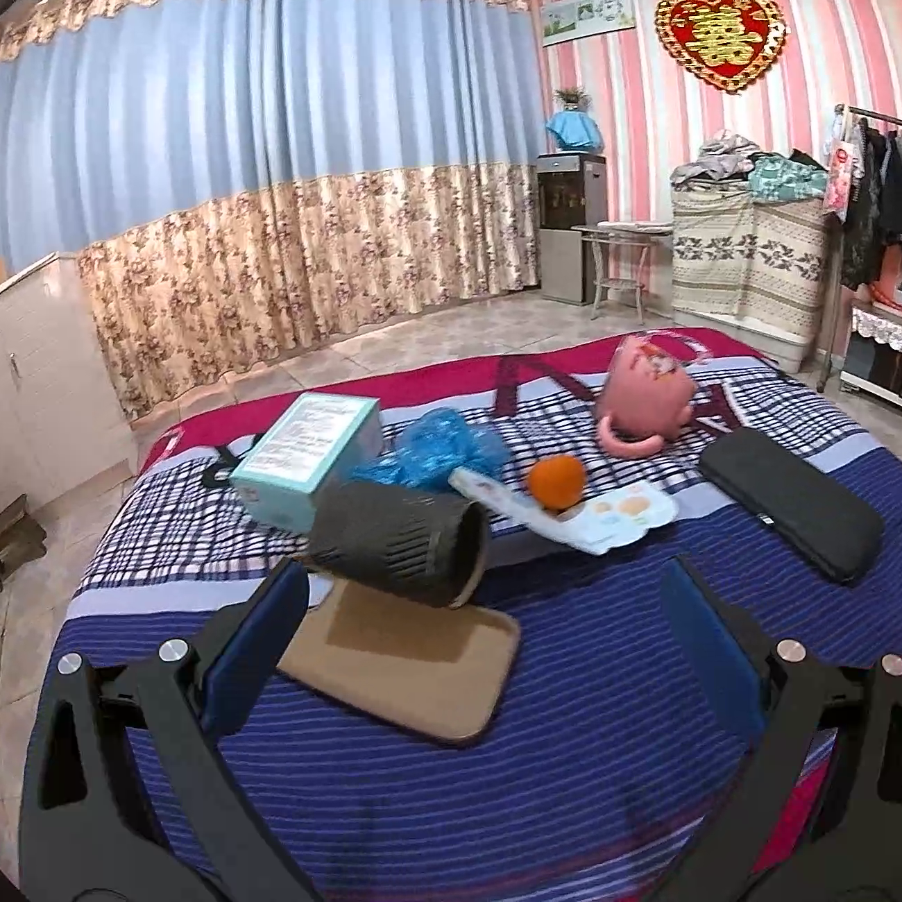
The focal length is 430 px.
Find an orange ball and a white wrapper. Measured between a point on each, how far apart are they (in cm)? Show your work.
Orange ball: at (556, 481), depth ~ 26.4 cm
White wrapper: at (592, 517), depth ~ 26.3 cm
Offset across the image ~ 3.4 cm
Depth offset = 26.4 - 26.3 = 0.1 cm
Total distance = sqrt(offset across the image**2 + depth offset**2) = sqrt(3.4**2 + 0.1**2) = 3.4 cm
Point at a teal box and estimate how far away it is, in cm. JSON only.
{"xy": [308, 448], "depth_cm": 27.2}
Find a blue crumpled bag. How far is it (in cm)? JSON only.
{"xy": [433, 452], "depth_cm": 25.9}
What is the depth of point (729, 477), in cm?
26.6
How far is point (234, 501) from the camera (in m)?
0.291
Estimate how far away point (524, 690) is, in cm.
17.6
